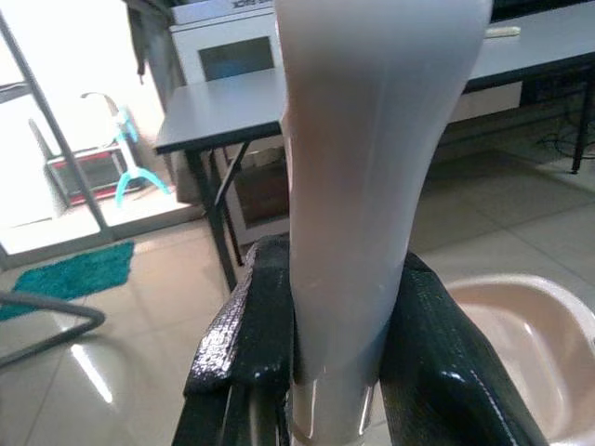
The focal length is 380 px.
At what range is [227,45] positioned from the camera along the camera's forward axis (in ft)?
3.281

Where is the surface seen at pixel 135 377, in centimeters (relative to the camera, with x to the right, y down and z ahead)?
(-41.3, 38.6, 95.3)

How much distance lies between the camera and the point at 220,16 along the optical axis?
3.171 ft

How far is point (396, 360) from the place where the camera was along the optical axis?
0.217ft

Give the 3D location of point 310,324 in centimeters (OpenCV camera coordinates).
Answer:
(0.2, 1.8, 6.9)

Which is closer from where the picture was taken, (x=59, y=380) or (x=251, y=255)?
(x=251, y=255)

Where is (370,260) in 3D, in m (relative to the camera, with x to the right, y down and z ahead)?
(0.011, 0.006, 0.059)

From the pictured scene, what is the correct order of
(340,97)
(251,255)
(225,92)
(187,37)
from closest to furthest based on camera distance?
(340,97), (251,255), (225,92), (187,37)

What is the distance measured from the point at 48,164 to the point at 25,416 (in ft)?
2.898

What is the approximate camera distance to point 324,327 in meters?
0.067

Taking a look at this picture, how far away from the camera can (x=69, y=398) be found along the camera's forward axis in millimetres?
938

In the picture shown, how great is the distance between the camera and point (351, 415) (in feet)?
0.274

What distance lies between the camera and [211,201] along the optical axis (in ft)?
2.261

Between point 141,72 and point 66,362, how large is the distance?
931 mm

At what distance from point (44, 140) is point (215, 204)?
1.045 meters

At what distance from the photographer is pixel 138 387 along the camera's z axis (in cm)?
92.7

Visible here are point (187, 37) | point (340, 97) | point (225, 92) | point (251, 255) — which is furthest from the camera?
point (187, 37)

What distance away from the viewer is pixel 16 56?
3.954 ft

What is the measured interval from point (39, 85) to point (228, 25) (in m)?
0.742

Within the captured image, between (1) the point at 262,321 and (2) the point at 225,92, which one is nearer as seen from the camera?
(1) the point at 262,321

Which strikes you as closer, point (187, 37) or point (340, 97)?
point (340, 97)

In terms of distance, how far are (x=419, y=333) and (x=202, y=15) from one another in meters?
1.093

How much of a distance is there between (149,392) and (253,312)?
1.002 metres
